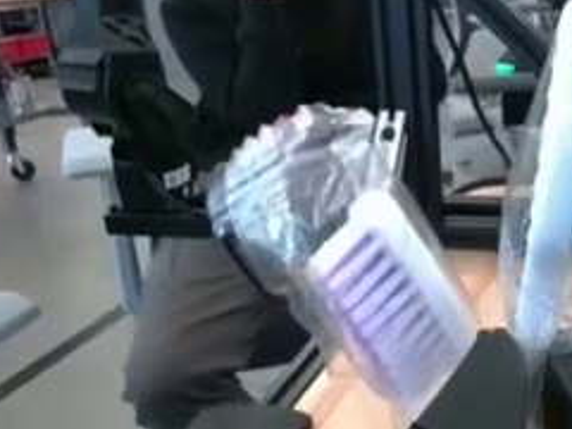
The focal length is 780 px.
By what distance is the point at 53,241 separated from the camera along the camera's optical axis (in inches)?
134.06

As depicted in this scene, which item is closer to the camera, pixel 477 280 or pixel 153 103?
pixel 477 280

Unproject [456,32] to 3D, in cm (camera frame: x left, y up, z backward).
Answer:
(-12.5, 13.4, -56.1)

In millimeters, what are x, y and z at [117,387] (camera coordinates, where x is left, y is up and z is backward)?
(426, -454, -2164)

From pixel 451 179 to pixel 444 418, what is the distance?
0.525 meters

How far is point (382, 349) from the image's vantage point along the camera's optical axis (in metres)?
0.106

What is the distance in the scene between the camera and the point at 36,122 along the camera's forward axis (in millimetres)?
5004

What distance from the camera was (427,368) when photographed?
0.357 ft

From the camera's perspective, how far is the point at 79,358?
7.719 feet

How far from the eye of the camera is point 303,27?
1.366 metres

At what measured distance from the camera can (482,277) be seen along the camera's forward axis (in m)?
0.525

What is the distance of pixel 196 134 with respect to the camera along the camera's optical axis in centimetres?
70.1

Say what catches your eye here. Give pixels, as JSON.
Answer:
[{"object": "seated person", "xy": [256, 113]}]

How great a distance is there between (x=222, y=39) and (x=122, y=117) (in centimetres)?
76.1

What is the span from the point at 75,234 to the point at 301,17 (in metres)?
2.290

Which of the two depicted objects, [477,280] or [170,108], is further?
[170,108]

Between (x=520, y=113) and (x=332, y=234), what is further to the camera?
(x=520, y=113)
